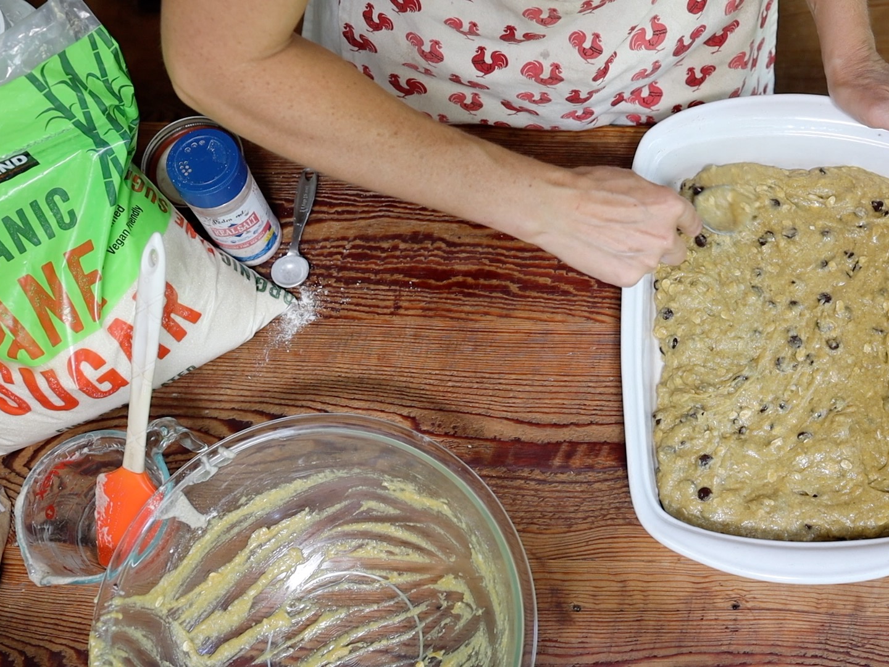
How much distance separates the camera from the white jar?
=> 28.4 inches
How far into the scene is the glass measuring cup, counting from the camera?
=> 28.7 inches
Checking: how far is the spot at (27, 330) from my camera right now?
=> 26.3 inches
